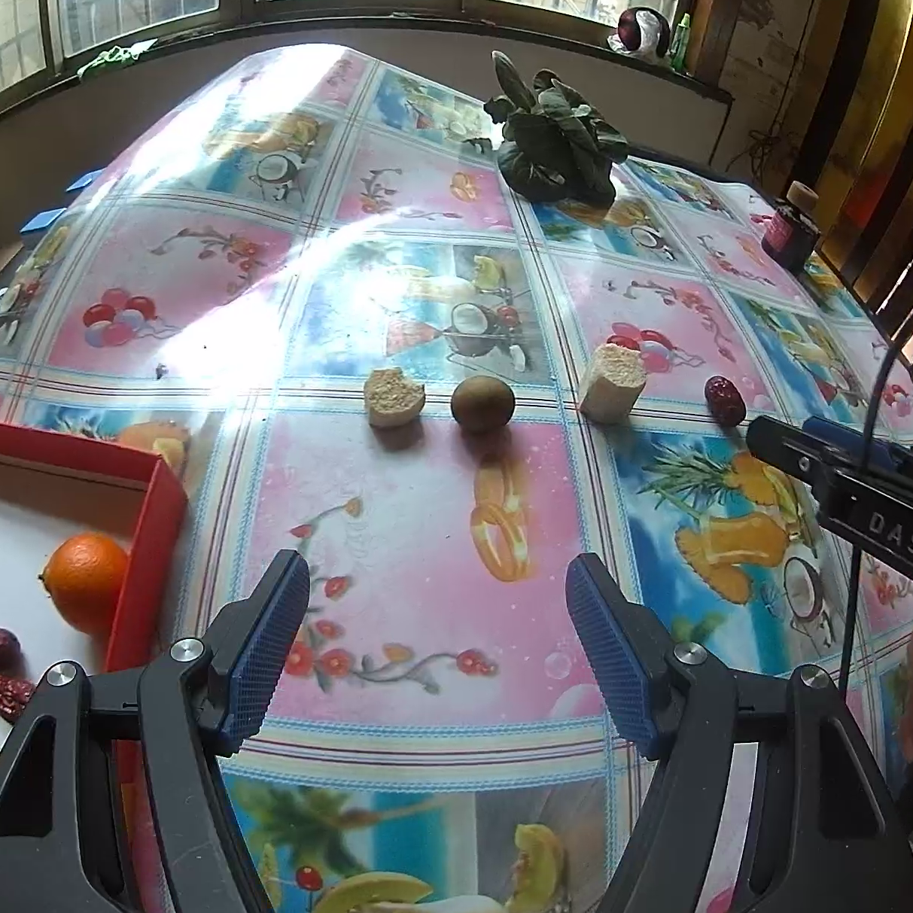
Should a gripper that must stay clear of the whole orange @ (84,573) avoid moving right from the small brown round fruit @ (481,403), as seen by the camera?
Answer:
No
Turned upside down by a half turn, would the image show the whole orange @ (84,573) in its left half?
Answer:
No
